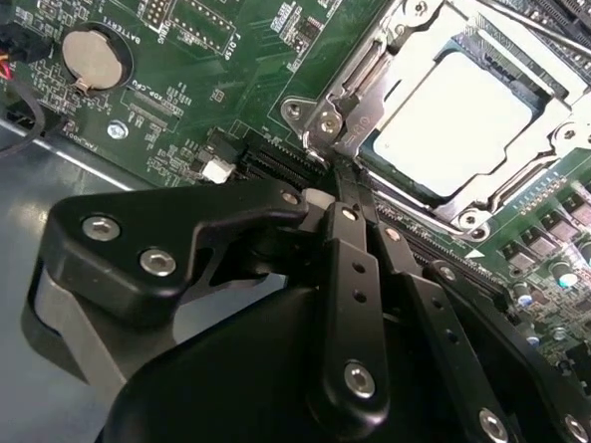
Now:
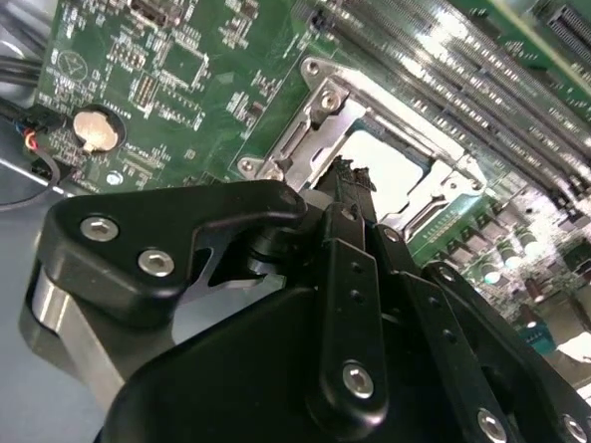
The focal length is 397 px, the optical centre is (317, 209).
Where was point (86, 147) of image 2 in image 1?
[79, 84]
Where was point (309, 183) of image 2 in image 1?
[377, 132]
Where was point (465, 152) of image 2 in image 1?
[589, 89]
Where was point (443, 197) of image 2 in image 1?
[553, 151]
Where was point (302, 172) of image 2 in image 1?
[369, 116]
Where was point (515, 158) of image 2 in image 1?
out of view
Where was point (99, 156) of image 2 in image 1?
[97, 99]
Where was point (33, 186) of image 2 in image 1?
[10, 139]
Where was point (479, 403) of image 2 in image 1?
on the gripper
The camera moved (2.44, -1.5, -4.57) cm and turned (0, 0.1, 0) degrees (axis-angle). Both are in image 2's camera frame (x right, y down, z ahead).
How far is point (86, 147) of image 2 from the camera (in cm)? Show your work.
Same point in image 1: (79, 84)
Lens distortion: small
Without the rotation = (79, 84) rotated by (0, -0.1, 0) degrees = (78, 84)
Disparity in y = 84 - 147 = -63 px
Pixels from centre = 84 - 209 = -125 px
Depth = (focal length * move down - pixels from centre * move ahead) / disparity = (397 * (-1.5) - (-125) * (-4.57)) / (-63) = (-595.5 - 571.25) / (-63) = -1166.75 / (-63) = 18.5 cm
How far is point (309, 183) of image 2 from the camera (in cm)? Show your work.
Same point in image 1: (377, 132)
Lens distortion: small
Without the rotation = (377, 132) rotated by (0, -0.1, 0) degrees = (376, 132)
Disparity in x = 376 - 309 = 67 px
Pixels from centre = 376 - 317 = 59 px
Depth = (focal length * move right - pixels from centre * move ahead) / disparity = (397 * 2.44 - 59 * (-4.57)) / 67 = (968.68 - (-269.63)) / 67 = 1238.31 / 67 = 18.5 cm
